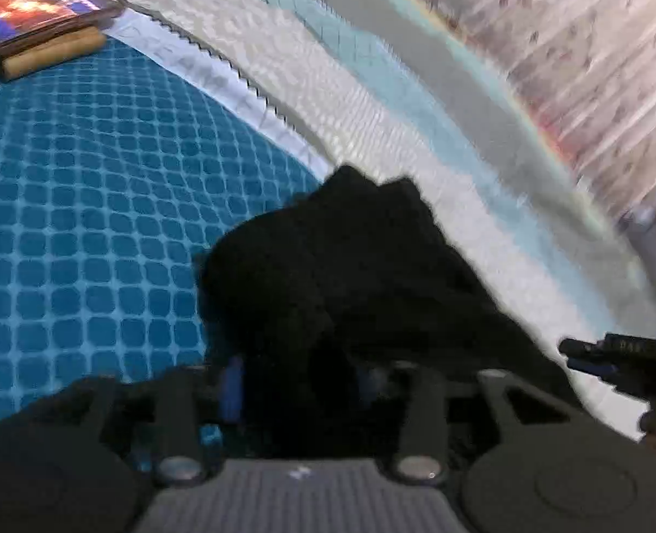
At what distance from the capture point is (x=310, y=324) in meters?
0.144

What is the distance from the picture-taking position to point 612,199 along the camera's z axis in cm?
126.1

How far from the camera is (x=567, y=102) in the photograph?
1.078m

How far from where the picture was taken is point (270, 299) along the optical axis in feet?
0.485

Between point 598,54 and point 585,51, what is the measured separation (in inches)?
2.09

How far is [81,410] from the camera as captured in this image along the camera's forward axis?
76 millimetres

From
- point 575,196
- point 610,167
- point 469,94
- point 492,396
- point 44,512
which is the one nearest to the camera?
point 44,512

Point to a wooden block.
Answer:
(50, 53)

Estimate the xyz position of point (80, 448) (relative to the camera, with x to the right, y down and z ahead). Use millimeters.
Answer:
(-45, 34, 59)

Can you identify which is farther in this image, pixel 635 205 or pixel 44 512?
pixel 635 205

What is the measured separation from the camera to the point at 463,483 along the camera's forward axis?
0.059m

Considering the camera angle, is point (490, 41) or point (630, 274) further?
point (490, 41)

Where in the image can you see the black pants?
(344, 271)

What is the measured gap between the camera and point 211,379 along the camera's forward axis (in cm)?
9.5

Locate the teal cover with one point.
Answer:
(45,216)

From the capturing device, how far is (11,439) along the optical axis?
5.6cm

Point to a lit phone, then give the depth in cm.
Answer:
(12, 18), 13.5 cm

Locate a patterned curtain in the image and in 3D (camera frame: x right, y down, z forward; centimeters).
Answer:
(589, 15), at (81.5, -74.4, 86.3)

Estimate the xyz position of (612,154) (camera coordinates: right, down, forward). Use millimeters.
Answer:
(1040, -388, 1163)

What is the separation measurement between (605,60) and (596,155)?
35.5cm

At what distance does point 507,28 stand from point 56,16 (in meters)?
1.170
